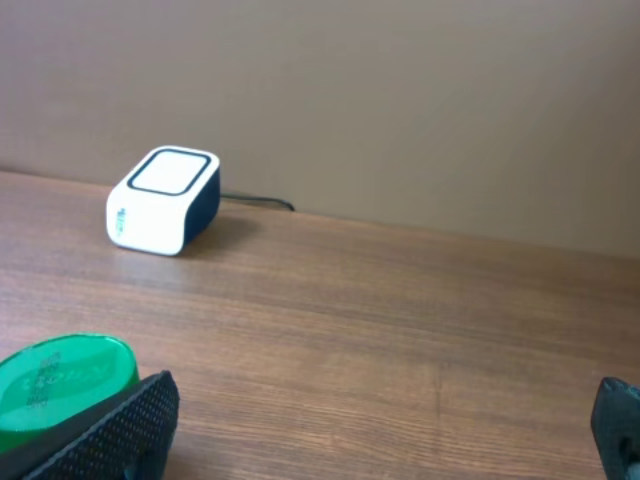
Determine if the end effector, advanced 6 cm along its pointing direction, would still be short of the green-lidded jar.

yes

Is the green-lidded jar located at the right of the gripper, in this picture?

no

